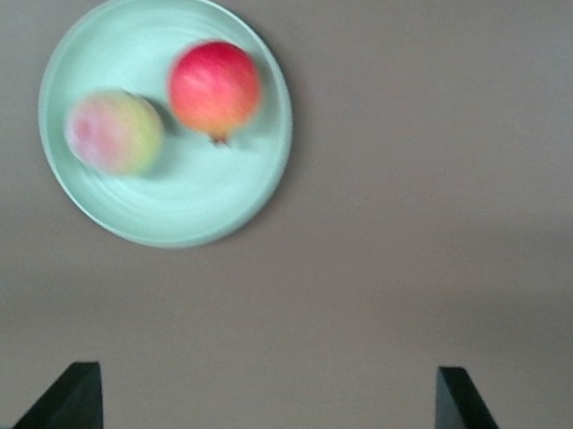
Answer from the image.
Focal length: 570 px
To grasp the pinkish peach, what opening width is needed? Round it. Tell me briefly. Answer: I'd estimate 8 centimetres.
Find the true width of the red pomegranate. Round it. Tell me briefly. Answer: Probably around 8 centimetres.
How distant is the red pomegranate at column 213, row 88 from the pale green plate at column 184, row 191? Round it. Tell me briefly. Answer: I'd say 12 centimetres.
